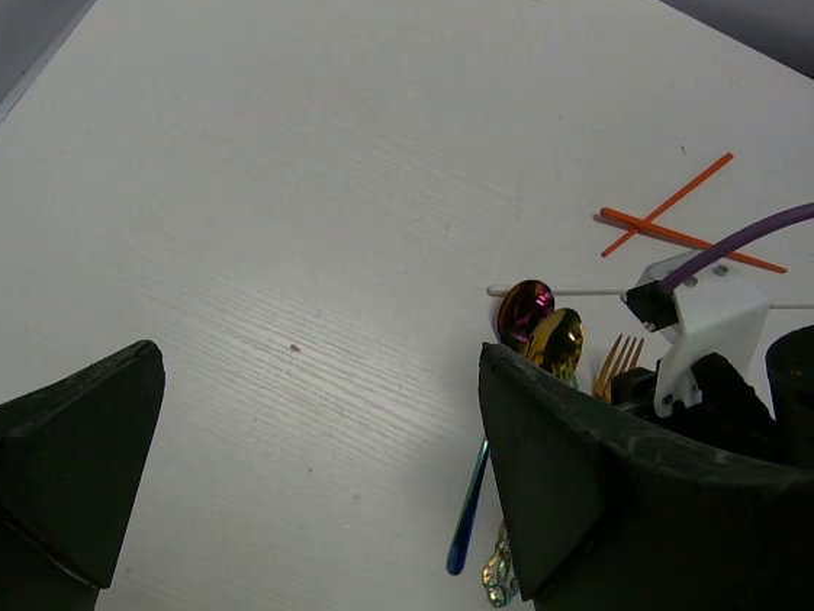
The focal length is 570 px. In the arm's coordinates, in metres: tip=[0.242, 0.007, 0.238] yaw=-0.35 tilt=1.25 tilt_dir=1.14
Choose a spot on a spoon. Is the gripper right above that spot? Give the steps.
Spoon: at (528, 301)
Where the gripper would land: (244, 441)
Offset right in the image: about 0.192 m
Offset up in the image: about 0.100 m
Image right, in the arm's axes = (cos(yaw), sin(yaw)) = (cos(-0.35), sin(-0.35)) = (0.939, -0.343)
Image up, in the arm's axes = (-sin(yaw), cos(yaw)) = (0.343, 0.939)
Move = offset right * image right + offset up * image up = 0.192 * (0.939, -0.343) + 0.100 * (0.343, 0.939) = (0.215, 0.028) m
New position = tip + move = (0.242, 0.007) + (0.215, 0.028) = (0.457, 0.035) m
Distance to move = sqrt(0.215^2 + 0.028^2) = 0.217 m
Lined up (within 0.02 m)? 0.217 >= 0.02, so no
